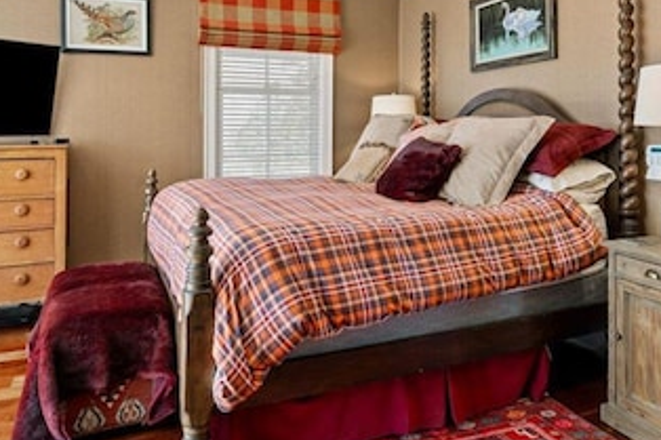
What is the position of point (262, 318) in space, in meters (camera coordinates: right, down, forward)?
(-0.22, 0.31, 1.95)

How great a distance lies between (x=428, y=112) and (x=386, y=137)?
88cm

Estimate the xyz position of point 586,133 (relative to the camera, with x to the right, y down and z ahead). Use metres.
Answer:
(1.30, -0.44, 2.81)

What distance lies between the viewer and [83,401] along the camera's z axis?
232 centimetres

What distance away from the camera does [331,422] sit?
7.49 ft

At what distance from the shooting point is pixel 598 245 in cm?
253

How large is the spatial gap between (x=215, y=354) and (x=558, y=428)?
4.68 ft

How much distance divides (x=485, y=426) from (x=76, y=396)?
1.61 metres

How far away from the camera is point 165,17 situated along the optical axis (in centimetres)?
423

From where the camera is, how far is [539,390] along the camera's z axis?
2648mm

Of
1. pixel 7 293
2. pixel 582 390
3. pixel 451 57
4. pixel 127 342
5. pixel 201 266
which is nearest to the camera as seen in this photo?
pixel 201 266

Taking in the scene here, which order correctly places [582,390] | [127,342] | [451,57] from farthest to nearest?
[451,57]
[582,390]
[127,342]

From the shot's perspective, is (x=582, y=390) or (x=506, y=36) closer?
(x=582, y=390)

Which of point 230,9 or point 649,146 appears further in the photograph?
point 230,9

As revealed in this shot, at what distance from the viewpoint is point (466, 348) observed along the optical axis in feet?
7.71

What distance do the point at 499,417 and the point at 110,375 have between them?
5.19ft

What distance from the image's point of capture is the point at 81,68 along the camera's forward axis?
4.08 meters

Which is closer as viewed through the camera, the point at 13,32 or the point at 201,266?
the point at 201,266

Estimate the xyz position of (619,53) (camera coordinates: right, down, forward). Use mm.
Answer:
(1433, -825, 2694)

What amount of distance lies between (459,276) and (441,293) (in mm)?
107

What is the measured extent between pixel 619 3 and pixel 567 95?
0.63 m

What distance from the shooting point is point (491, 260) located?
2316 mm

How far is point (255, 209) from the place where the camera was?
2555mm
